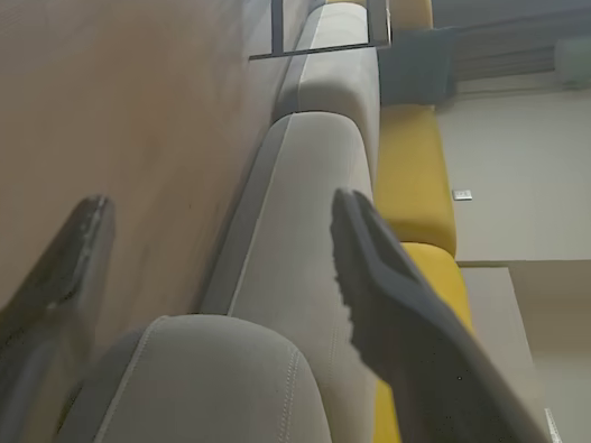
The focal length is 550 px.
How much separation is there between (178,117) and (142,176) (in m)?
0.235

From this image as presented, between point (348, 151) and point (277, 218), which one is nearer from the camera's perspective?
point (277, 218)

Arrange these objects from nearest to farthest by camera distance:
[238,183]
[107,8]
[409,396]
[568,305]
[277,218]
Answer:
[409,396]
[107,8]
[277,218]
[238,183]
[568,305]

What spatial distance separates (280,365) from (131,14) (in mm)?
699

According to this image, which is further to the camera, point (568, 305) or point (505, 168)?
point (505, 168)

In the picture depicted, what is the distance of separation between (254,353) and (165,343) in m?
0.122

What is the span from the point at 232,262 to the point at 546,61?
11.915 ft

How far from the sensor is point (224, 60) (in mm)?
1517

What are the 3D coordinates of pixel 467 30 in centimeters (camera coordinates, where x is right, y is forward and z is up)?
(125.2, 399.9, 140.0)

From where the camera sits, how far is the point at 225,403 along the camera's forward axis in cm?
69.2

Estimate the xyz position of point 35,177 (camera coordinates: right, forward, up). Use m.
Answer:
(-0.356, 0.715, 0.058)

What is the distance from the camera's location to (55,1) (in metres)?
0.757

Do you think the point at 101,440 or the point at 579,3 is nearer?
the point at 101,440

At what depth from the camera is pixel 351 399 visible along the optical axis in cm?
112.3

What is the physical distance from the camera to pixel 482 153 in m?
3.428

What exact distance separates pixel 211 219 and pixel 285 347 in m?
0.664

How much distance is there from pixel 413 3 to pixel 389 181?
1168 millimetres

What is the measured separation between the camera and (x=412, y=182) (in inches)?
100.51

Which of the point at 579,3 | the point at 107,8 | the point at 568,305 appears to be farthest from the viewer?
the point at 579,3

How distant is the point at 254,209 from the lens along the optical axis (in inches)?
58.29

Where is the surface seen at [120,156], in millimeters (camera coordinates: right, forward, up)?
(-313, 945, 115)

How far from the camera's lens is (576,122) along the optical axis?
143.31 inches

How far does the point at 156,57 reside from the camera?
42.94 inches
